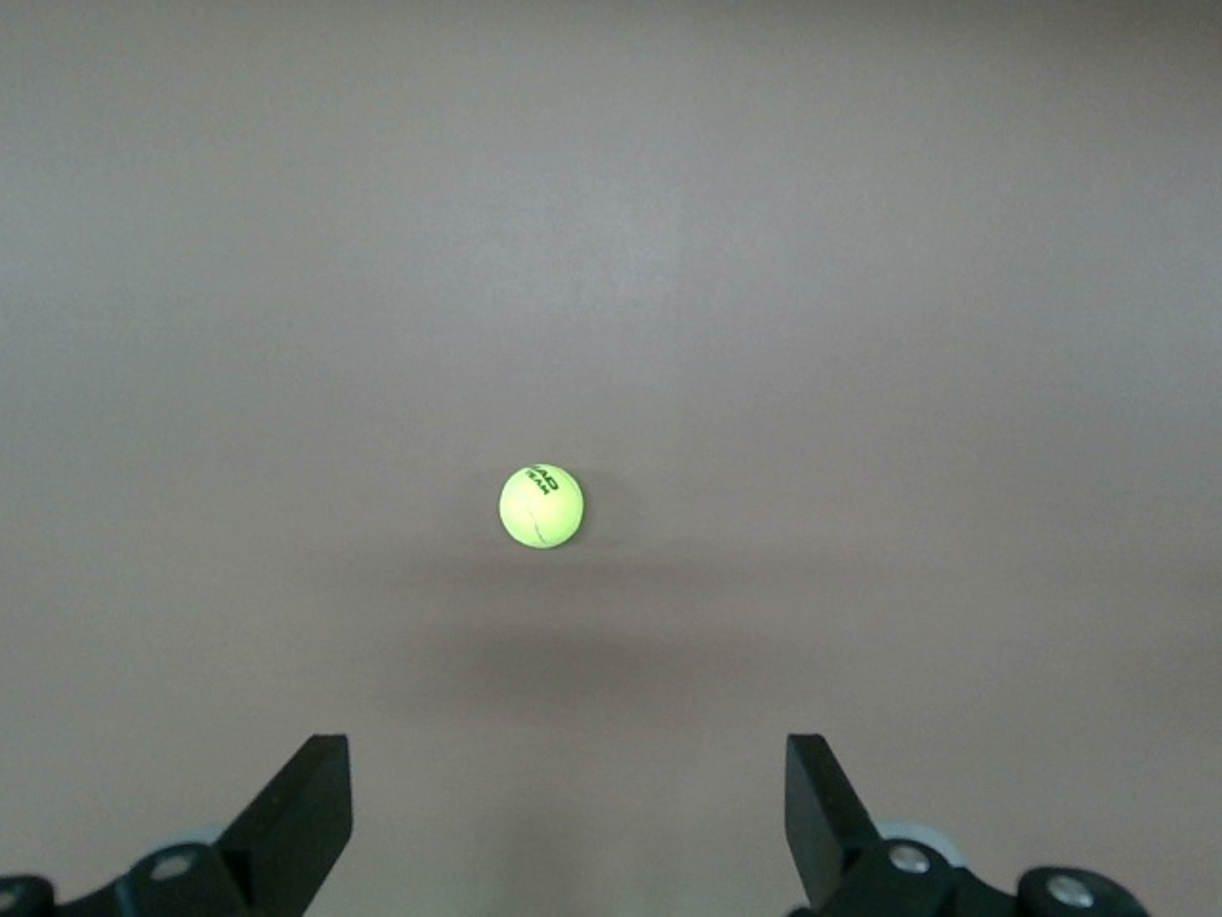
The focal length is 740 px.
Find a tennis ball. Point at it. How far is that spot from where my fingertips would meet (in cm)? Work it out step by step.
Where the fingertips would meet: pixel (570, 746), depth ≈ 16.4 cm
Tennis ball: pixel (541, 497), depth ≈ 56.3 cm
Forward = object depth − fingertip depth = 56.3 − 16.4 = 39.9 cm
Right of the fingertips ≈ -4.7 cm
Down from the fingertips ≈ -3.9 cm
Distance = √(forward² + right² + down²) = √(39.9² + (-4.7)² + (-3.9)²) = 40.4 cm
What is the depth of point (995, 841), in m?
0.652
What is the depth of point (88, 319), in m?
0.599
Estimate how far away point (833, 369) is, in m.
0.602
